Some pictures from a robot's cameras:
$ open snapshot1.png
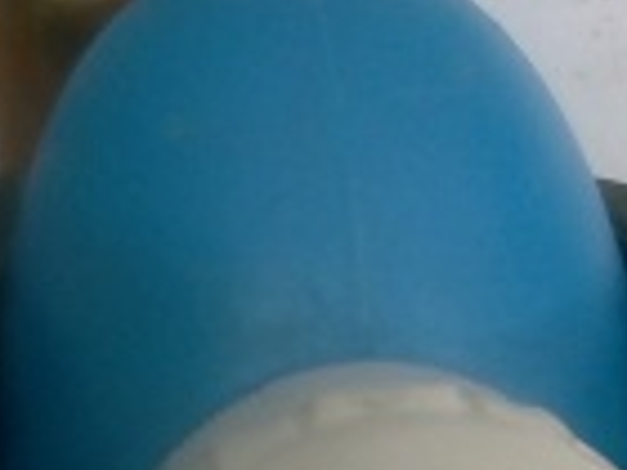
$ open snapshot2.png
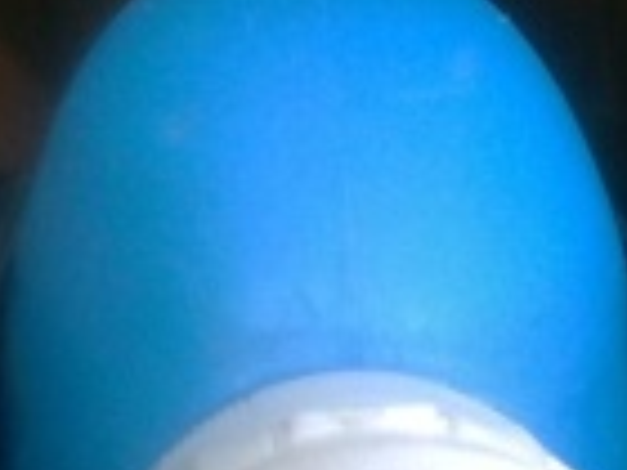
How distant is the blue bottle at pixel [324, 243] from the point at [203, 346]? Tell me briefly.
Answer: ~1.2 cm
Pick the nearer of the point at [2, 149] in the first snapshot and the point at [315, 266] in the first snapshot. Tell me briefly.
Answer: the point at [315, 266] in the first snapshot
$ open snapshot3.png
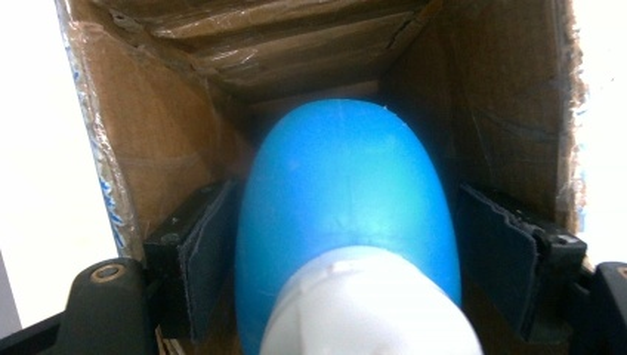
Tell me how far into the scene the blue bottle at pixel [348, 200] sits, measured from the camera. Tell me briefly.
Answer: Depth: 7.6 cm.
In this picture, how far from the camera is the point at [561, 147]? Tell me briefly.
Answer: It's 7.1 cm away.
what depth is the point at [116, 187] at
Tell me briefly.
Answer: Around 7.0 cm.
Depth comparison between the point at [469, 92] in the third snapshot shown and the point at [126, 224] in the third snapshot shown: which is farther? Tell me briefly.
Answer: The point at [469, 92] in the third snapshot shown is the farther one.
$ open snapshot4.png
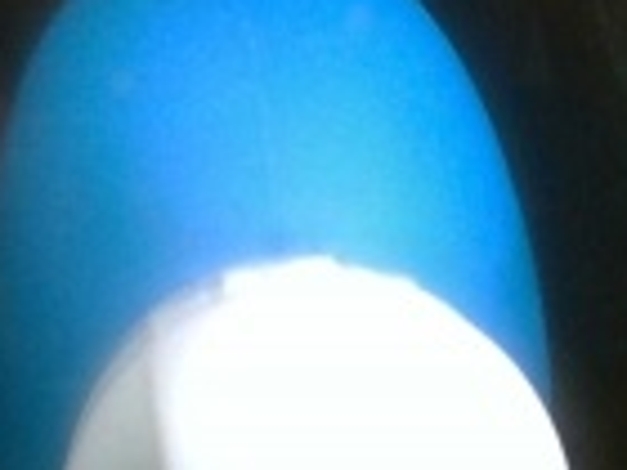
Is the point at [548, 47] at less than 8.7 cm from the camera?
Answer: No.
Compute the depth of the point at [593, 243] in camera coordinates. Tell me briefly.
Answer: Close to 13.2 cm.
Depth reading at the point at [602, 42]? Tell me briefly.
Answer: 12.4 cm.
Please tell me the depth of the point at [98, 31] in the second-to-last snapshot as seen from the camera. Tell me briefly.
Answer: Looks like 7.3 cm.
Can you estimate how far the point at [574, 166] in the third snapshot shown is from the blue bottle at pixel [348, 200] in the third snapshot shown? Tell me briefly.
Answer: That's roughly 5.0 cm.
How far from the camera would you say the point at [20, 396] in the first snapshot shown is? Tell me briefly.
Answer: Maybe 7.9 cm.
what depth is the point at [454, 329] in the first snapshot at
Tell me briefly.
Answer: Approximately 7.6 cm.
